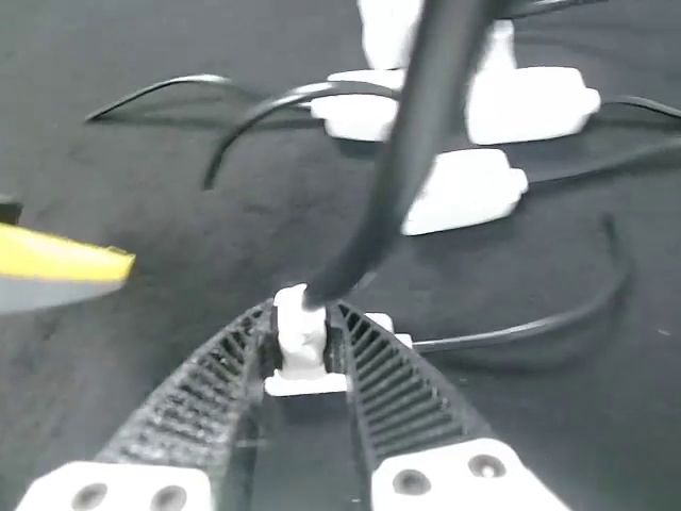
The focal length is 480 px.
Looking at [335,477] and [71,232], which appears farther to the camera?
[71,232]

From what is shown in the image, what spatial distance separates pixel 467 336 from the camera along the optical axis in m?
0.203

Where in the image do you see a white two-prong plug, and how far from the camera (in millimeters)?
[302, 340], 123 millimeters

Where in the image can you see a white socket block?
(383, 320)

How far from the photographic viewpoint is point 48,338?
217mm

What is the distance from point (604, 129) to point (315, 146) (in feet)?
0.460

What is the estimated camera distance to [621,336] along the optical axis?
0.198 m

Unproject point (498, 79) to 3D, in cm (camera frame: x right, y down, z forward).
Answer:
(7.1, -7.3, 21.0)

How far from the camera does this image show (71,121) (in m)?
0.262

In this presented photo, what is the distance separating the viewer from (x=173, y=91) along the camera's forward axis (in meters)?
0.264

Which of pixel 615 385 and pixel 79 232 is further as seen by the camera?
pixel 79 232

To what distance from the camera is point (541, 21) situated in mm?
262

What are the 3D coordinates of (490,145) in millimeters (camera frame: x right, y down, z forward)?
(76, -50, 235)

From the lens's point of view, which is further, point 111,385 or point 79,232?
point 79,232

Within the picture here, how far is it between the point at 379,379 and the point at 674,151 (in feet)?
0.689

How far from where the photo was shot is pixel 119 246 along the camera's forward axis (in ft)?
0.758

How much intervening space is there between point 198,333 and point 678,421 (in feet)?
0.641

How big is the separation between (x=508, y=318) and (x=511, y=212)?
0.050m

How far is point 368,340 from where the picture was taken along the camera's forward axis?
0.114 meters
